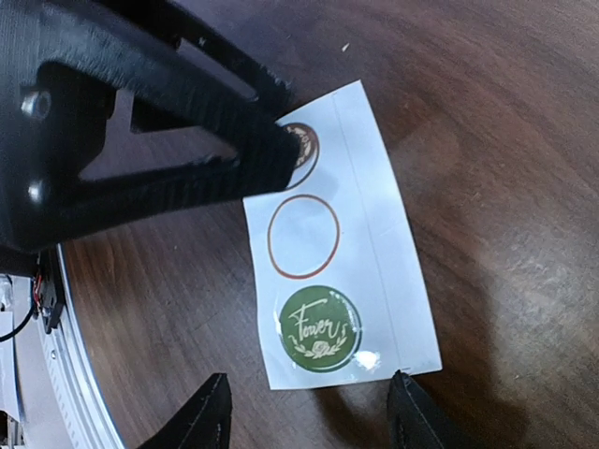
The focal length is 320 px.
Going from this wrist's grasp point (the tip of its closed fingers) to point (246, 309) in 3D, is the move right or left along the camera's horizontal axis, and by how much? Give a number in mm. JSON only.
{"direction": "left", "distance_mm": 26}

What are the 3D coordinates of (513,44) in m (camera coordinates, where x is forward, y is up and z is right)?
(0.091, 0.069, 0.081)

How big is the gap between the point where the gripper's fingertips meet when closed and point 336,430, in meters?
0.027

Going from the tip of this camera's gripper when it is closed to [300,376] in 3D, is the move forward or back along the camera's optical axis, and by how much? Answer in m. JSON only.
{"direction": "forward", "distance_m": 0.021}

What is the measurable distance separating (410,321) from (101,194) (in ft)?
0.324

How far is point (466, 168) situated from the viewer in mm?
96

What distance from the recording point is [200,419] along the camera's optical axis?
6.6cm

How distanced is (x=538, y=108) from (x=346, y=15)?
10.0 centimetres

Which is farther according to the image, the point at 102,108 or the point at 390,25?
the point at 390,25

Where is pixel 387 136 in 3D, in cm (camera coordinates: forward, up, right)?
(11.3, 3.2, 3.1)

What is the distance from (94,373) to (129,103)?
0.770 feet

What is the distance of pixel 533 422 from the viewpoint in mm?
68

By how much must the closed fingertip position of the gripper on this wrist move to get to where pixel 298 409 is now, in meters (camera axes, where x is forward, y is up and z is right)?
(0.019, -0.019, -0.004)

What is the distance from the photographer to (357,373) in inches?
4.03

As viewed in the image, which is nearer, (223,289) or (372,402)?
(372,402)

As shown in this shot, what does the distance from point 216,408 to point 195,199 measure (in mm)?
59

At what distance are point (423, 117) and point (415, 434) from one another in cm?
10.3

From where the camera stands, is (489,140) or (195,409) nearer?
(195,409)

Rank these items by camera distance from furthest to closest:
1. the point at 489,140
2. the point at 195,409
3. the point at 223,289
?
the point at 223,289
the point at 489,140
the point at 195,409

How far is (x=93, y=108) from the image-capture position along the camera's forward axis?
70mm

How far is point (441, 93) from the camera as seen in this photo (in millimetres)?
105

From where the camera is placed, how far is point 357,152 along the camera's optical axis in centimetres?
11.8

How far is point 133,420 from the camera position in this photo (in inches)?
6.55

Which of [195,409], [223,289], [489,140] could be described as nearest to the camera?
[195,409]

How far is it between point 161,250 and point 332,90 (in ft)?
0.416

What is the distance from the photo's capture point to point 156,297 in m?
0.166

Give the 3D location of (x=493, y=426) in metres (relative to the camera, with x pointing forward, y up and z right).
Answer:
(0.075, -0.066, 0.061)
